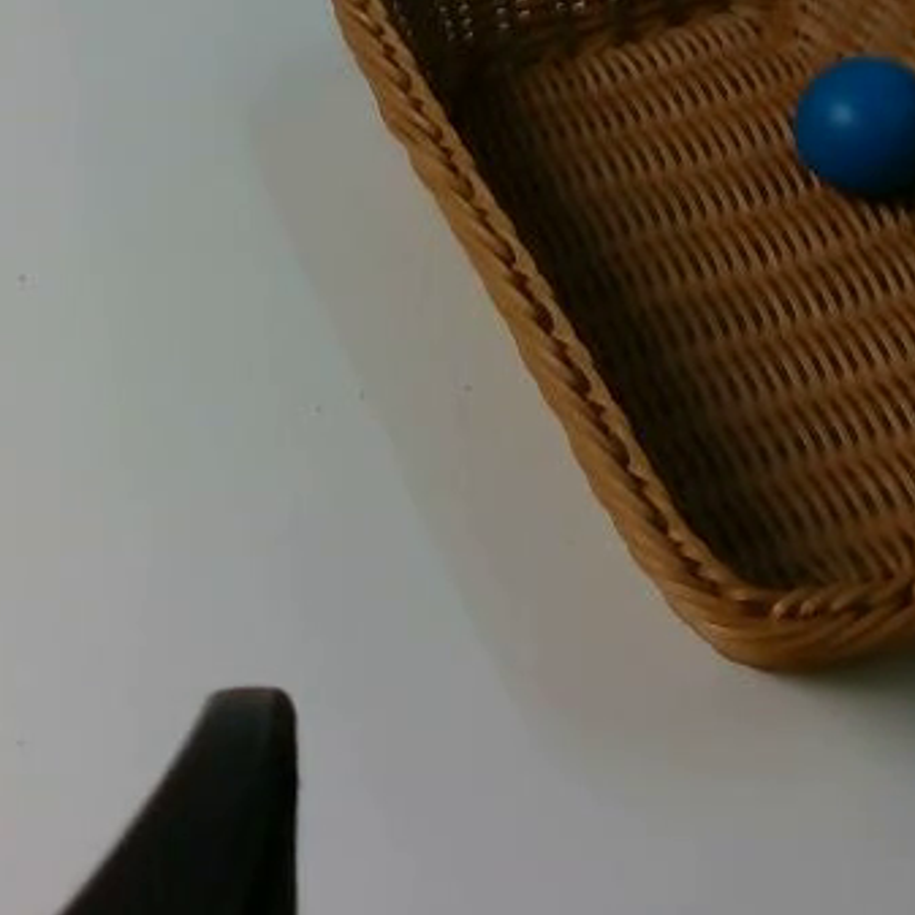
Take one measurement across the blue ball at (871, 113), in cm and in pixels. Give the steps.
Real span ≈ 4.4 cm
Opposite edges: (871, 58), (871, 196)
Apparent span = 196 − 58 = 138 px
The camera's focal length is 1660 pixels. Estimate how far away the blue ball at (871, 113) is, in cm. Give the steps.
Depth = focal length × real span ÷ apparent span = 1660 × 4.4 ÷ 138 = 52.9 cm
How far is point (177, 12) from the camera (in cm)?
62.8
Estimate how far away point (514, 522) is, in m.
0.47
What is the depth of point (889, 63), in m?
0.54
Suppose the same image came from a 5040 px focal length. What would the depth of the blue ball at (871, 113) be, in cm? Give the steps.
Depth = focal length × real span ÷ apparent span = 5040 × 4.4 ÷ 138 = 160.7 cm
